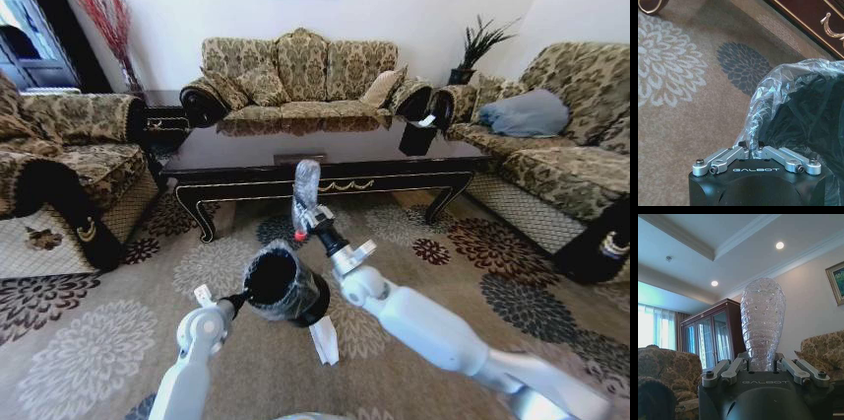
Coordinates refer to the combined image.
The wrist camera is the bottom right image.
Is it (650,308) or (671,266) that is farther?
(650,308)

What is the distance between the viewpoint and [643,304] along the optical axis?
3.681 m

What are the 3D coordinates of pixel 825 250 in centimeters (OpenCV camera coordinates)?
(142.0, -112.1, 272.1)

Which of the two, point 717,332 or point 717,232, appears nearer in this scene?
point 717,232

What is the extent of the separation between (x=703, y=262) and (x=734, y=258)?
1.725ft

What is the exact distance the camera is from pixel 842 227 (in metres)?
2.523

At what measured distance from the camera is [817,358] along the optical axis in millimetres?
1906

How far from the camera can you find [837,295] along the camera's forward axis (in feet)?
8.105

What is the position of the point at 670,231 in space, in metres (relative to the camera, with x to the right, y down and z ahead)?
(-0.948, -1.161, 2.326)

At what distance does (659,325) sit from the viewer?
385.2 cm

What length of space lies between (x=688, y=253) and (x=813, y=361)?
236.7 cm

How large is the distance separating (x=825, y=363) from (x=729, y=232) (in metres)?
2.245

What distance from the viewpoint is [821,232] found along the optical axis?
2.563 meters

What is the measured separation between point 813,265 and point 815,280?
0.292m

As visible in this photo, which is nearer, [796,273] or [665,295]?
[796,273]

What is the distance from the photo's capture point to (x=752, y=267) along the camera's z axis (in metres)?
3.218

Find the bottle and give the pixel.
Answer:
[762, 321]

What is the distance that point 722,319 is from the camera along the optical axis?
3361mm
